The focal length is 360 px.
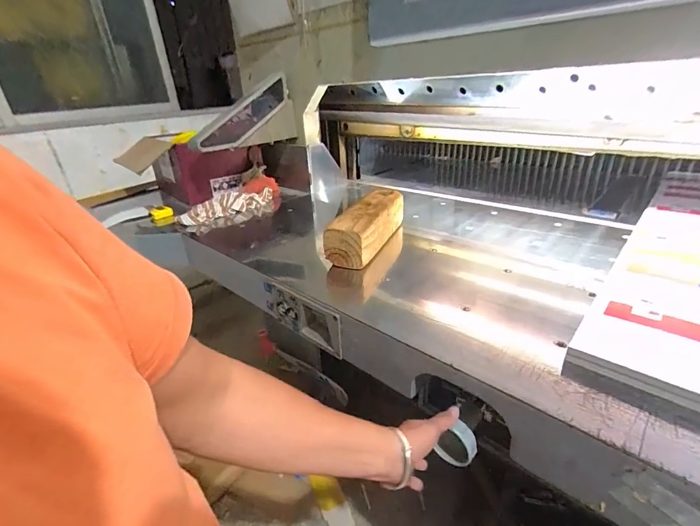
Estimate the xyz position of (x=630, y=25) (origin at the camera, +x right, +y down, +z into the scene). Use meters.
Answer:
(0.497, -0.421, 0.631)

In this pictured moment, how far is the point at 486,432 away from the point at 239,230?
1.110 meters

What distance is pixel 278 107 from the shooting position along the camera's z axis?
1144 mm

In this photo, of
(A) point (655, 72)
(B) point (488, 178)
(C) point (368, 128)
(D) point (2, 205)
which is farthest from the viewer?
(B) point (488, 178)

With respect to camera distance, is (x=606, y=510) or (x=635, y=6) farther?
(x=635, y=6)

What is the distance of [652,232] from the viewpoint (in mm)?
756

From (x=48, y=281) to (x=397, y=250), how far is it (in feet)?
2.548

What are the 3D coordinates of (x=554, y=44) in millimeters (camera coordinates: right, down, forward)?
(421, -448, 731)

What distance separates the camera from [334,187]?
4.305 feet

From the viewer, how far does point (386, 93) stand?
1107mm

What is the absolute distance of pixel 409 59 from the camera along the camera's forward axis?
91.0cm

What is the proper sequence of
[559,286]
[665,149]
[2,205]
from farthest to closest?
[559,286], [665,149], [2,205]

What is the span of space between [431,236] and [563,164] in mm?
554

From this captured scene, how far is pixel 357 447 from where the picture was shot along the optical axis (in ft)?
1.223

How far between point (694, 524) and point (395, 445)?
0.278 metres

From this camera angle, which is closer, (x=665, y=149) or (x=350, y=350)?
(x=350, y=350)

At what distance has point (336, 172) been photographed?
4.219 ft

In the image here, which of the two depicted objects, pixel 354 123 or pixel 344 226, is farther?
pixel 354 123

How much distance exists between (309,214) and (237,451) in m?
1.000

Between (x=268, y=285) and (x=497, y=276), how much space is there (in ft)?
2.433

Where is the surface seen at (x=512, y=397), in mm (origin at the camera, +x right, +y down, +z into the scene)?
(190, 158, 417)

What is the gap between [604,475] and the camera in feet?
1.211

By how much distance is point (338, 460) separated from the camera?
36.6cm
